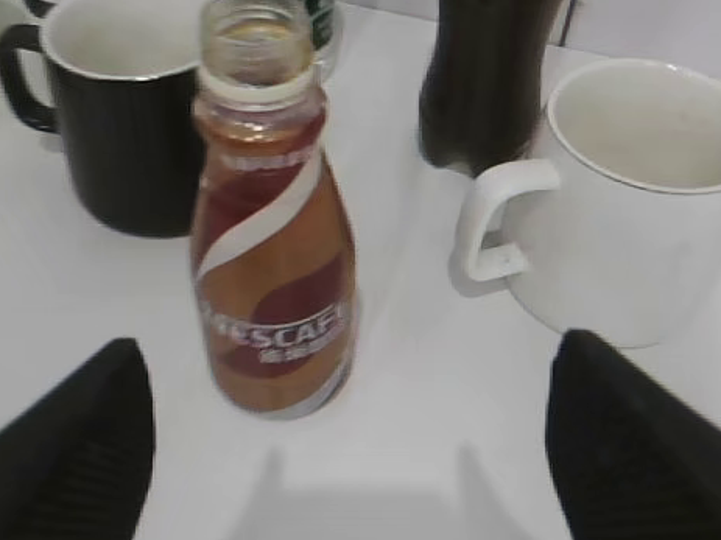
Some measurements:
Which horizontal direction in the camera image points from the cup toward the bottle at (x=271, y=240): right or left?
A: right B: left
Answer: B
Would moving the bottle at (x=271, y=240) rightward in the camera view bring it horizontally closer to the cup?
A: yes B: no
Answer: A
